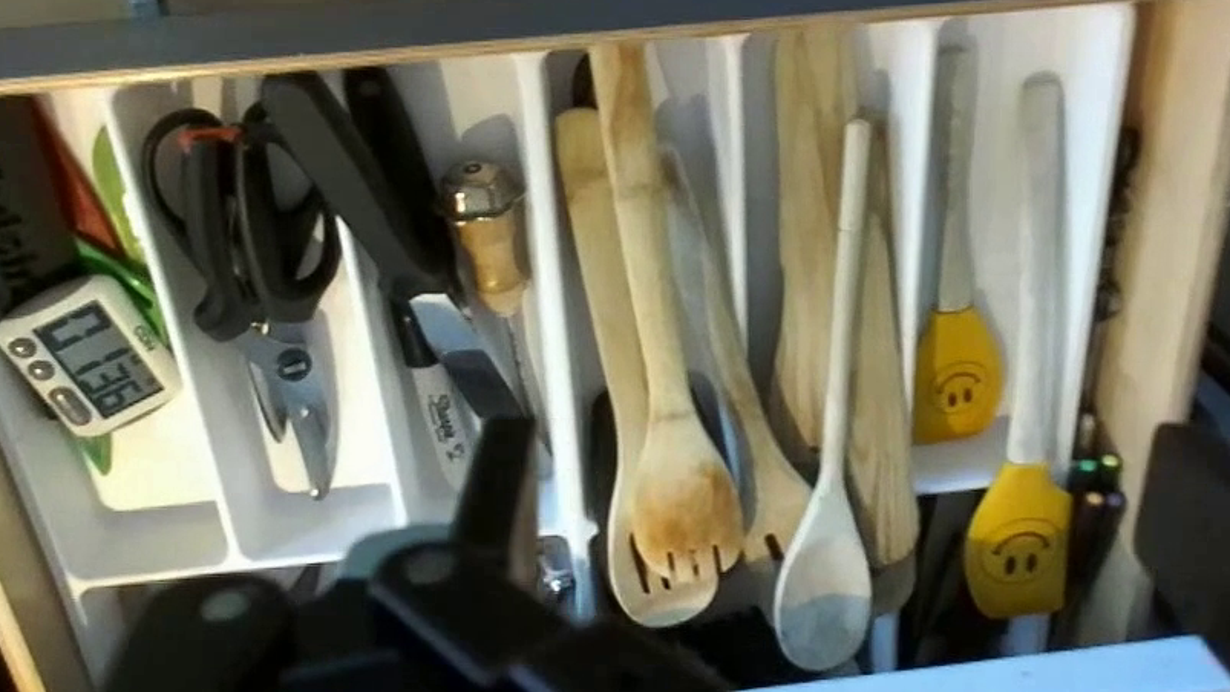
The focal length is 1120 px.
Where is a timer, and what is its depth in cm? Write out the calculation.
Pixel: (89, 351)
Opposite edges: (44, 293), (135, 420)
Apparent size = sqrt((135 - 44)**2 + (420 - 293)**2) = 156 px
True size ~ 8.1 cm
Distance from the camera = focal length * true size / apparent size = 1120 * 8.1 / 156 = 58.2 cm
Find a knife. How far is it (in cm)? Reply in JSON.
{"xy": [356, 182], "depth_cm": 49.9}
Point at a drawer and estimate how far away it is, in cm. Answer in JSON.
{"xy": [558, 11], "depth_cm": 42.7}
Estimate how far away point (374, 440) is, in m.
0.616
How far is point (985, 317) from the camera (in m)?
0.625
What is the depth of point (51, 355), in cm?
55.5
